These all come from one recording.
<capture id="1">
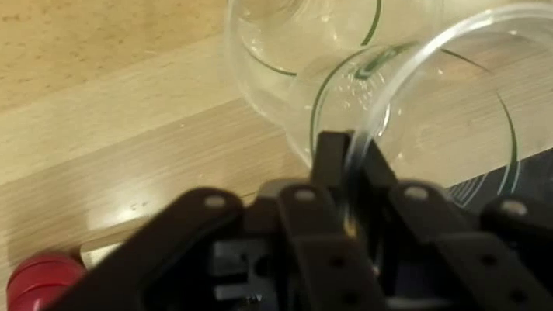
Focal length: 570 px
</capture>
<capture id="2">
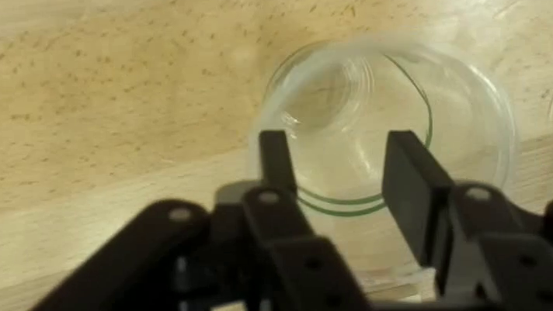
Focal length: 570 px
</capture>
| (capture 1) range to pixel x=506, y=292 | 9.1 cm |
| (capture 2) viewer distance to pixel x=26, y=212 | 28.5 cm |
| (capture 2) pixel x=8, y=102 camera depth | 26.7 cm |
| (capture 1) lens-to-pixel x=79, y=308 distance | 8.9 cm |
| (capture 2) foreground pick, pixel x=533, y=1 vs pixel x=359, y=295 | pixel x=359, y=295 |
